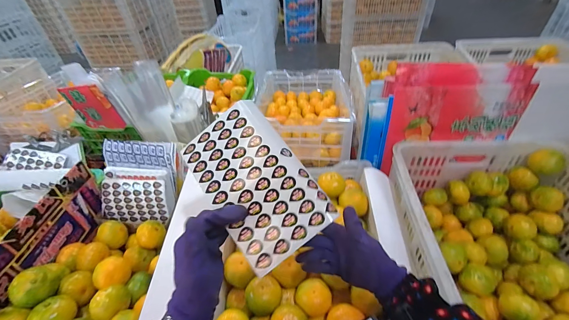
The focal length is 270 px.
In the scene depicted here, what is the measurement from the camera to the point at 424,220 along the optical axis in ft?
1.701

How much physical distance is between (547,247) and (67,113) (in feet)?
5.250

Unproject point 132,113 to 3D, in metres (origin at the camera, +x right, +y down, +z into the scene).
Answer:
(-0.436, -0.133, 0.764)

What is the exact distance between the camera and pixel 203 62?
1.336m

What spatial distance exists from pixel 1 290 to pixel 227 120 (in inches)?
21.30

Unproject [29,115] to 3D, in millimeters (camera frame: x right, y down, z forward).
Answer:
(-967, -167, 1013)

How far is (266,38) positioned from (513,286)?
237.5cm

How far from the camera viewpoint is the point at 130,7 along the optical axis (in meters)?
2.126

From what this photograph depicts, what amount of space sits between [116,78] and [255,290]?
63.2cm

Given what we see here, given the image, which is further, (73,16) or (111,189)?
(73,16)

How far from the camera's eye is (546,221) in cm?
64.0

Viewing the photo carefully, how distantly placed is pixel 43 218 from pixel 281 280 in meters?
0.529

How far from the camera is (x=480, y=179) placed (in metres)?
0.693

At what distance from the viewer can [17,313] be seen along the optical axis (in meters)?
0.478

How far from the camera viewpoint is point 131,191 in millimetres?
700

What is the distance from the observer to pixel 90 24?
7.136ft

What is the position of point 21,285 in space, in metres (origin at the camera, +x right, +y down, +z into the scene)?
(-0.474, 0.227, 0.481)

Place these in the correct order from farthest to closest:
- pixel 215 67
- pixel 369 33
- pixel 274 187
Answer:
pixel 369 33 > pixel 215 67 > pixel 274 187

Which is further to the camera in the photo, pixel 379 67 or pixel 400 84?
pixel 379 67

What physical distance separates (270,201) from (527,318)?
53.6cm

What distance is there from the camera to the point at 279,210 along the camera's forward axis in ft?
1.147

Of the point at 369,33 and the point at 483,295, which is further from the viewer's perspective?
the point at 369,33

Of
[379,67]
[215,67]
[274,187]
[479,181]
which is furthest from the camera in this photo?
[215,67]
